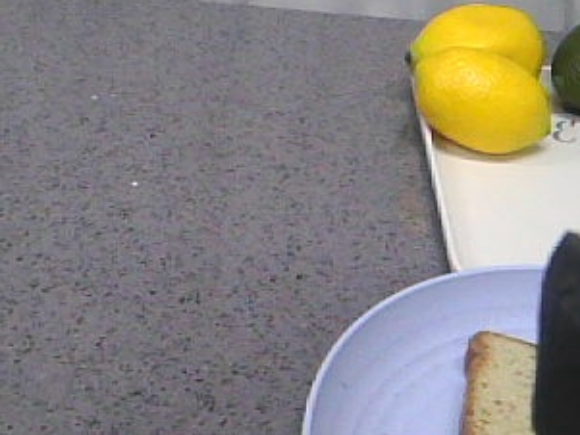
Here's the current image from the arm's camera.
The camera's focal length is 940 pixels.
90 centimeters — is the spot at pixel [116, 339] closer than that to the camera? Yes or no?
yes
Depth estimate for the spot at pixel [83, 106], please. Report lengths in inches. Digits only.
22.3
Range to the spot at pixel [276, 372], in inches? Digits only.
15.3
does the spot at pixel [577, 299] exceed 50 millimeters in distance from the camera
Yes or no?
yes
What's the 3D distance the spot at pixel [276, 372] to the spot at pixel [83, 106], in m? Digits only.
0.251
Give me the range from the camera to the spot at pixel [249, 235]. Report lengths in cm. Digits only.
46.7
